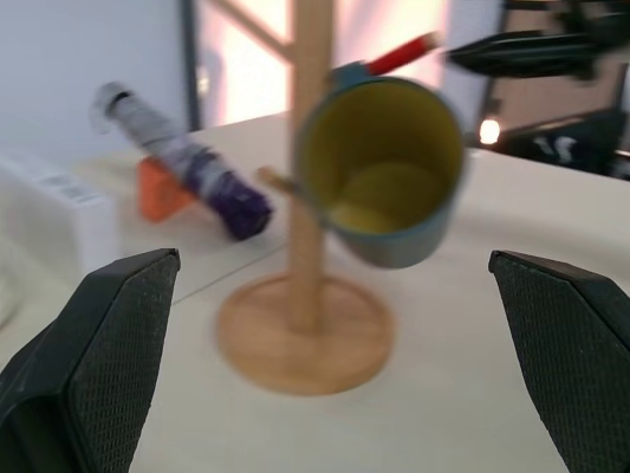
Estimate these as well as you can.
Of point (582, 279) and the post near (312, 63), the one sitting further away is the post near (312, 63).
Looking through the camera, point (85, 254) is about 37 centimeters away.
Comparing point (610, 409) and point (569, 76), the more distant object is point (569, 76).
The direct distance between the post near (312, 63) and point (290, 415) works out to 20 centimeters.
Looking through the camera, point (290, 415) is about 28 centimeters away.
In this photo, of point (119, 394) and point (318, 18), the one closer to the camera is point (119, 394).
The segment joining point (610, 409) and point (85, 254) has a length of 38 centimeters.
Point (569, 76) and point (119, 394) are 29 centimeters apart.
